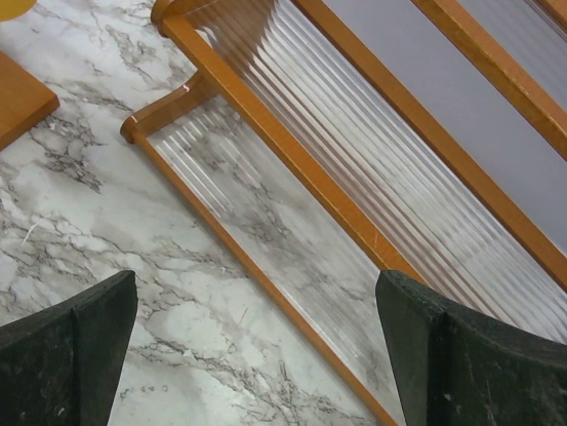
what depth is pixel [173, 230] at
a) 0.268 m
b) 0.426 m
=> b) 0.426 m
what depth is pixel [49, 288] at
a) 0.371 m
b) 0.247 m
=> a) 0.371 m
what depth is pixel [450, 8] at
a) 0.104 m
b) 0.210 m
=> b) 0.210 m
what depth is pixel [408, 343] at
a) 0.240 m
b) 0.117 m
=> b) 0.117 m
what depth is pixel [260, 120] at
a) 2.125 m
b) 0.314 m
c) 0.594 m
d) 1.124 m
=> b) 0.314 m
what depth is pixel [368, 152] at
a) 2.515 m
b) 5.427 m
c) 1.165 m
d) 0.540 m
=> d) 0.540 m
